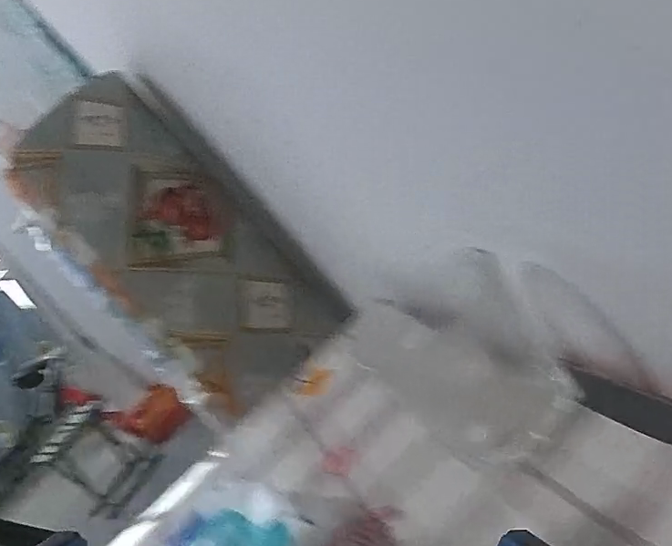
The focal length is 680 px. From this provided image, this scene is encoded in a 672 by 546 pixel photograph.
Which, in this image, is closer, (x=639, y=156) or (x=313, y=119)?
(x=639, y=156)

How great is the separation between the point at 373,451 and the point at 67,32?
39.33 inches

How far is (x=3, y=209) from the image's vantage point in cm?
240.8

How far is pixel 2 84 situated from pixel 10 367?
193.0 centimetres

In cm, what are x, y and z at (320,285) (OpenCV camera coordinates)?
(-1.9, 1.5, 83.8)

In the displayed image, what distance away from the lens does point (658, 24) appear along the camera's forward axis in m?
0.144

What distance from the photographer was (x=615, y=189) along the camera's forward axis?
0.208 m

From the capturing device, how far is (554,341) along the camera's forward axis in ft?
0.958

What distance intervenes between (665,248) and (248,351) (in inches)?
24.61

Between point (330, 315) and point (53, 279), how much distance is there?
1979mm

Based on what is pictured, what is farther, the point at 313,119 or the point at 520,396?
the point at 313,119

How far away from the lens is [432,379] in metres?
0.272

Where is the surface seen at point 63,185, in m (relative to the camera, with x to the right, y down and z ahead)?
(-0.300, -0.104, 0.714)

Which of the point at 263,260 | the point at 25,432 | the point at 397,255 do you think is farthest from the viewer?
the point at 25,432

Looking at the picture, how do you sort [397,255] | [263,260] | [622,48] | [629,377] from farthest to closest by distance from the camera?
[263,260]
[397,255]
[629,377]
[622,48]

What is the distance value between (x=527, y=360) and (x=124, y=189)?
0.565m

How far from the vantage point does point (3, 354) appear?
3.611 m

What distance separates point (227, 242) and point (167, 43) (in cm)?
26.4

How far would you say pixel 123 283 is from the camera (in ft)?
2.501

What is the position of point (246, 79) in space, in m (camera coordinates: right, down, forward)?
(-0.061, -0.139, 0.470)

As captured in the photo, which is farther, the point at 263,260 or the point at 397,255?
the point at 263,260

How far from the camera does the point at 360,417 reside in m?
0.417

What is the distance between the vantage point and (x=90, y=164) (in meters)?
0.717
